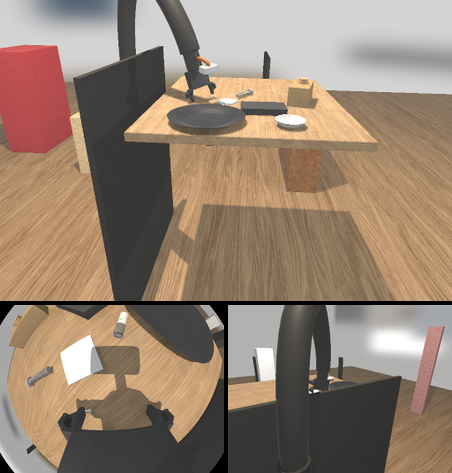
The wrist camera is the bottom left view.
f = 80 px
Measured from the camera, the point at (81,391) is 124 millimetres away.
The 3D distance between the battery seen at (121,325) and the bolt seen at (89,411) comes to 140 millimetres.
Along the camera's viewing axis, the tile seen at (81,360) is 112 millimetres out.
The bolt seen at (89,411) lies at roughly 118 millimetres from the camera.
